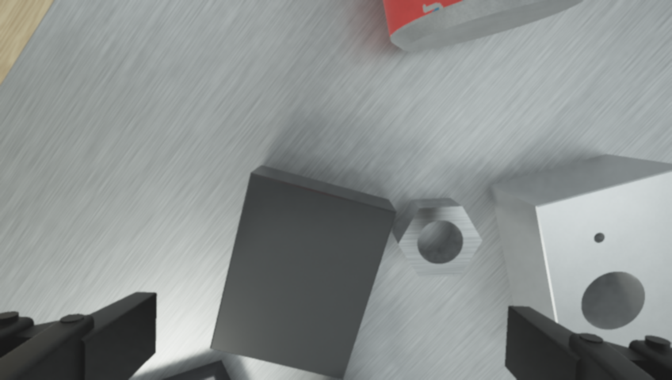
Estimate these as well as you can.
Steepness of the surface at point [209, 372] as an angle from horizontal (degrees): 89
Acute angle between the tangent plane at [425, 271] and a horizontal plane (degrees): 0
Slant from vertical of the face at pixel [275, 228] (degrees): 90
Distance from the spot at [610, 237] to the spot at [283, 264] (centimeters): 13
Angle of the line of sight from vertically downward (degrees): 12
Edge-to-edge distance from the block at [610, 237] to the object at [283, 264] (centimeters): 5
